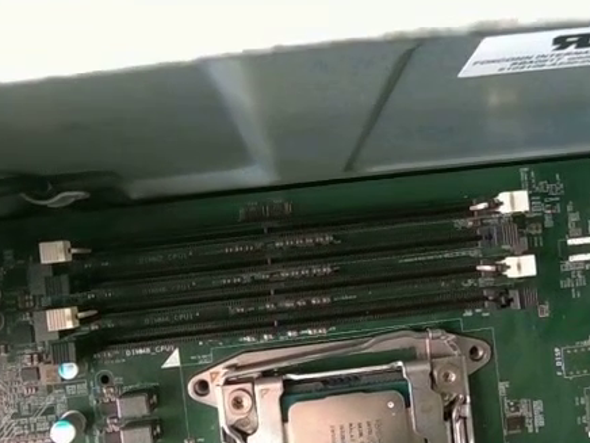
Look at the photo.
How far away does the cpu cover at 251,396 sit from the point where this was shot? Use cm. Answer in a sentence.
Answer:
The image puts the cpu cover at 251,396 at a depth of 17.2 cm.
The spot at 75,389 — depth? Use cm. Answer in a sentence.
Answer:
Along the camera's viewing axis, the spot at 75,389 is 18.0 cm out.
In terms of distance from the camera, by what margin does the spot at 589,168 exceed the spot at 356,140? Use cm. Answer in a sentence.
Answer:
The spot at 589,168 is farther from the camera than the spot at 356,140 by 5.8 cm.
